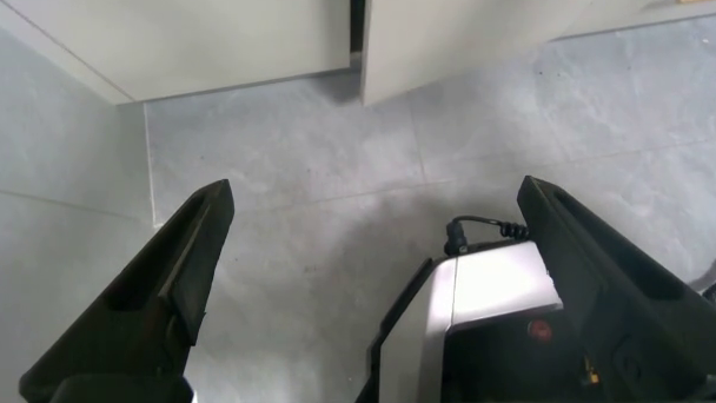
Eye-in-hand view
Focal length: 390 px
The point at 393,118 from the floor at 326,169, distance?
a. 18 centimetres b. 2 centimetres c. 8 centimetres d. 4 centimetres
a

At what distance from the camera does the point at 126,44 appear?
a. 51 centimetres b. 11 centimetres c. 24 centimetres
a

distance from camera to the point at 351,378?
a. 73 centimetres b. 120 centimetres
a

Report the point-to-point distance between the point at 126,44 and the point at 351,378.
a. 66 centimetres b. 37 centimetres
a

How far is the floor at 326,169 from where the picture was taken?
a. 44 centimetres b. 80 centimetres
b

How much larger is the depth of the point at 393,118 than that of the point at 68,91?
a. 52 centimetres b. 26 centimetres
b

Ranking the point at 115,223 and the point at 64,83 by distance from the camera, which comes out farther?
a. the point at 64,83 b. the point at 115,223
b

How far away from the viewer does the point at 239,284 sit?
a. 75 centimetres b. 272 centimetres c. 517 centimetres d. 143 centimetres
a

